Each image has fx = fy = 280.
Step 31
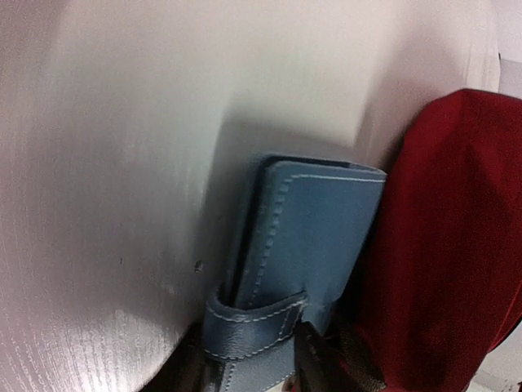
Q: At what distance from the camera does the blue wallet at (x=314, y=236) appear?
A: Approx. 83 millimetres
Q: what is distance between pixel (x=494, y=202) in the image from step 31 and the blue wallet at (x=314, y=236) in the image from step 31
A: Approx. 82 millimetres
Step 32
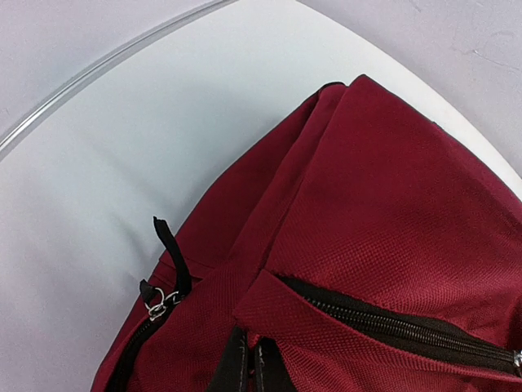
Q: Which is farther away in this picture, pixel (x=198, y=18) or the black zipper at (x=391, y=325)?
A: Pixel (x=198, y=18)
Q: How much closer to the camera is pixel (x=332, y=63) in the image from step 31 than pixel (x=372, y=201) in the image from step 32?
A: 51 millimetres
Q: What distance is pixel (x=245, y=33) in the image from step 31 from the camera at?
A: Approx. 66 millimetres
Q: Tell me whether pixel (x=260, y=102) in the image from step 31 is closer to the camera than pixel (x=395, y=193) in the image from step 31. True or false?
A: True
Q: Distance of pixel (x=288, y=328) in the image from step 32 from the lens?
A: Approx. 92 millimetres
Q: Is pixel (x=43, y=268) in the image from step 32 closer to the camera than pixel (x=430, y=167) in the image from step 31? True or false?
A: False
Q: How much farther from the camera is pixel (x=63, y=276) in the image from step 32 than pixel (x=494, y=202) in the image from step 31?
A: 95 millimetres
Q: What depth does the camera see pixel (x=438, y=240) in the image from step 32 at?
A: Approx. 128 millimetres
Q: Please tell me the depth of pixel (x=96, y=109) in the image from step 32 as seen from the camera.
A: Approx. 256 millimetres
